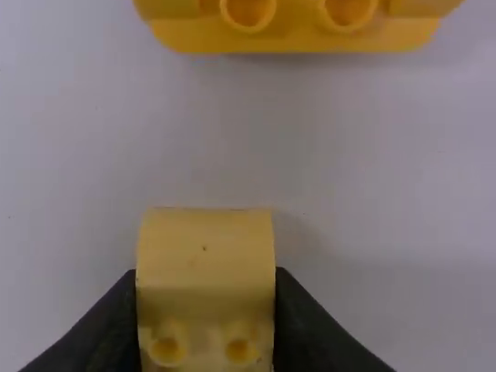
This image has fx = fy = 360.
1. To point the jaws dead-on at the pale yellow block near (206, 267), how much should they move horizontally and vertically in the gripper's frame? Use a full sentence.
Lining the jaws up with the pale yellow block near (206, 267) requires a translation of 1 millimetre left and 16 millimetres up.
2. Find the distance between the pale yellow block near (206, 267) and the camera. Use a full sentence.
As far as I can tell, the pale yellow block near (206, 267) is 80 millimetres from the camera.
